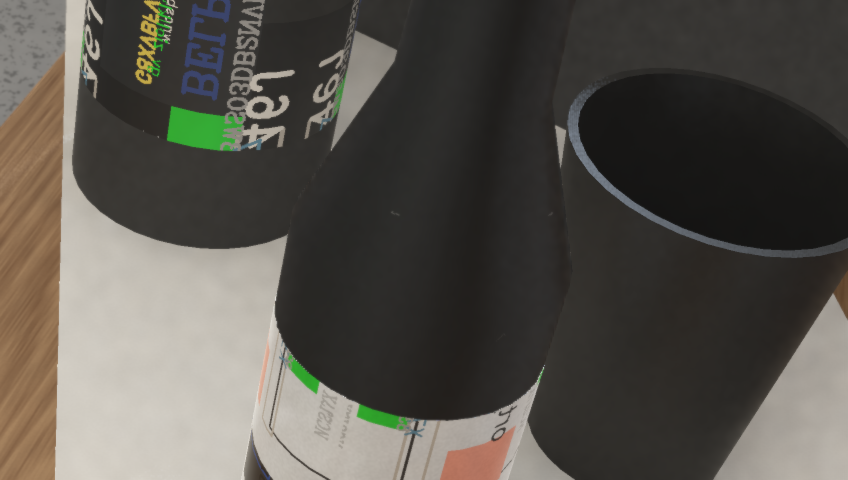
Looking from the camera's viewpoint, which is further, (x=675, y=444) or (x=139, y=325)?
(x=139, y=325)

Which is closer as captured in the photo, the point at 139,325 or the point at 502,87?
the point at 502,87

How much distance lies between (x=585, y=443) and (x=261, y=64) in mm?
152

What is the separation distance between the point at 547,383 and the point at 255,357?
9.2cm

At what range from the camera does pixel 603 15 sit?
2.077ft

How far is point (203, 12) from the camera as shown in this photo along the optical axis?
506mm

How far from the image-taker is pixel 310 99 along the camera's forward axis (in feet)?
1.77

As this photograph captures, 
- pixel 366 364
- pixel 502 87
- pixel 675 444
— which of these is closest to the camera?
pixel 502 87

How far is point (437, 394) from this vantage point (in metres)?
0.34

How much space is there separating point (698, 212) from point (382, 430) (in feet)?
0.68

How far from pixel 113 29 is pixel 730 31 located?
8.84 inches

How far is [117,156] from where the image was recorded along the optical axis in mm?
547

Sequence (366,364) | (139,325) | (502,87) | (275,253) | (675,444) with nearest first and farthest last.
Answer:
1. (502,87)
2. (366,364)
3. (675,444)
4. (139,325)
5. (275,253)

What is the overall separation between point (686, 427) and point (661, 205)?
7.7 centimetres

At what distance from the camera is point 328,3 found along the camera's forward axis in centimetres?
52.0

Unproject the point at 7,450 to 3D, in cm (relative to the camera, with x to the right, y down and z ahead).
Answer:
(-11.6, 5.9, 47.1)

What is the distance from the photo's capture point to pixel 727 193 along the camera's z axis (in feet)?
1.69

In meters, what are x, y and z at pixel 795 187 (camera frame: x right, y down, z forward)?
(0.111, -0.016, 0.502)

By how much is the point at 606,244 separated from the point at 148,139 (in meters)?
0.17

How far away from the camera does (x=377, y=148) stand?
1.068 feet

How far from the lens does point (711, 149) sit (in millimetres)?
512

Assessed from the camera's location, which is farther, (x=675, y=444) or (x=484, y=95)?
(x=675, y=444)

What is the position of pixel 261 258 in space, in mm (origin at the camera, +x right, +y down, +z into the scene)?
(-54, 6, 561)
